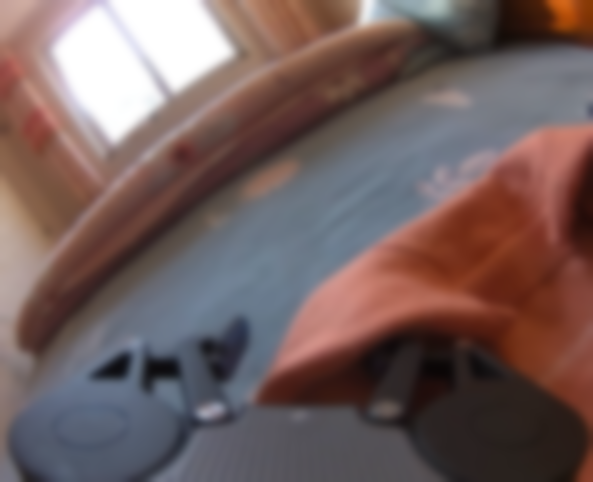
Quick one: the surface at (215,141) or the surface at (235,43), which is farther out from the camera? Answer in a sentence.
Of the two, the surface at (235,43) and the surface at (215,141), the farther is the surface at (235,43).
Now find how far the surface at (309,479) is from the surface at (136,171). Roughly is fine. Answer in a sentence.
The distance from the surface at (136,171) to the surface at (309,479) is 836 mm.
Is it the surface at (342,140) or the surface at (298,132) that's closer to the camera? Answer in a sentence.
For the surface at (342,140) versus the surface at (298,132), closer to the camera is the surface at (342,140).
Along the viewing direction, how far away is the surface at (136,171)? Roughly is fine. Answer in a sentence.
The surface at (136,171) sits 714 mm from the camera.
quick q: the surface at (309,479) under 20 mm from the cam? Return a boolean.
False
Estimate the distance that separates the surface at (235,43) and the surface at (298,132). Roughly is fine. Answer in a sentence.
The 3D distance between the surface at (235,43) and the surface at (298,132) comes to 1789 mm.
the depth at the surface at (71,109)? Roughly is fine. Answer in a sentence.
Along the camera's viewing axis, the surface at (71,109) is 1749 mm out.
